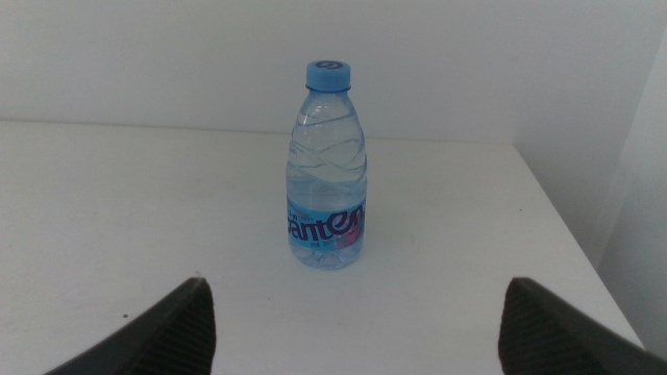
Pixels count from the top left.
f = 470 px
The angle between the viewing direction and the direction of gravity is 61°.
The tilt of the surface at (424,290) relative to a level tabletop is 0°.
